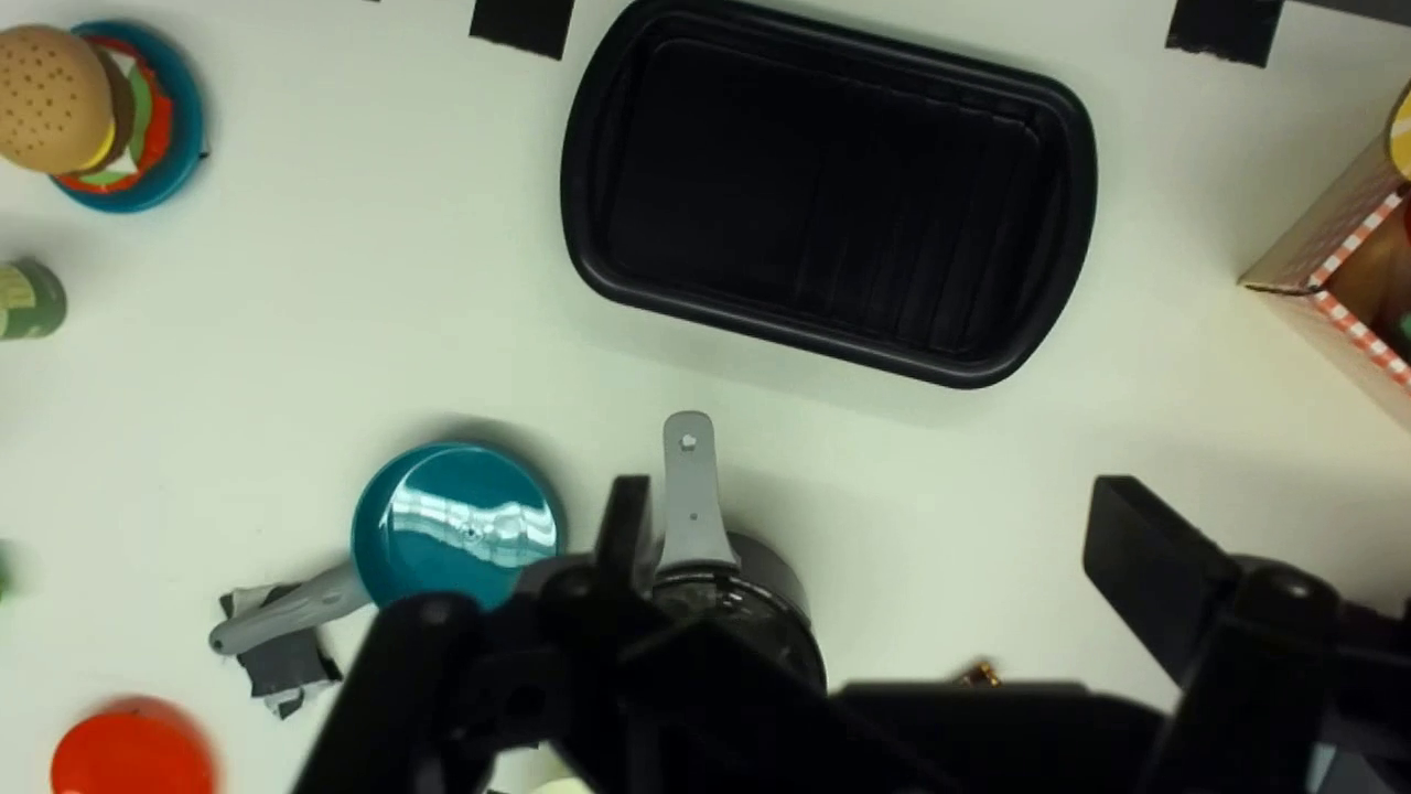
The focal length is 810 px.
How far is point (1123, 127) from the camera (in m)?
0.405
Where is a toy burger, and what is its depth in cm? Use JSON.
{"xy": [65, 100], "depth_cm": 37.7}
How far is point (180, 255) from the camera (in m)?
0.441
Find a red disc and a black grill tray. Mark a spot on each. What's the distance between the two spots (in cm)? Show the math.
Red disc: at (132, 751), depth ≈ 47.8 cm
Black grill tray: at (826, 200), depth ≈ 41.3 cm
Difference in the image plane ≈ 50.6 cm
Depth difference = 47.8 − 41.3 = 6.5 cm
Straight-line distance = √(difference in the image plane² + depth difference²) = √(50.6² + 6.5²) = 51.0 cm
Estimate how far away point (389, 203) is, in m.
0.432
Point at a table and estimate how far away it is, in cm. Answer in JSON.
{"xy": [331, 363], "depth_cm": 44.5}
